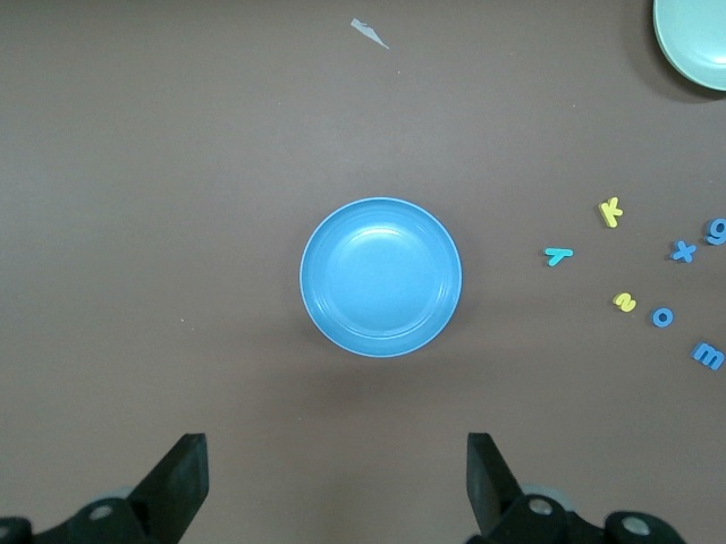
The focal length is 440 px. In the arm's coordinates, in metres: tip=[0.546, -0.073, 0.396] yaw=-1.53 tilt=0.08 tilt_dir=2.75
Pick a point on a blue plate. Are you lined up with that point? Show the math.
Blue plate: pixel (381, 265)
Spot straight below the gripper: (368, 277)
Gap right in the picture ≈ 0.017 m
Gap up in the picture ≈ 0.014 m
Picture right, in the arm's axes = (cos(yaw), sin(yaw)) = (cos(-1.53), sin(-1.53)) = (0.041, -0.999)
Picture up, in the arm's axes = (-sin(yaw), cos(yaw)) = (0.999, 0.041)
Move = gap right × picture right + gap up × picture up = 0.017 × (0.041, -0.999) + 0.014 × (0.999, 0.041) = (0.015, -0.016) m
New position = tip + move = (0.546, -0.073) + (0.015, -0.016) = (0.561, -0.089) m
Distance to move = √(0.015² + (-0.016)²) = 0.022 m
Lined up (within 0.02 m)? 0.022 ≥ 0.02, so no
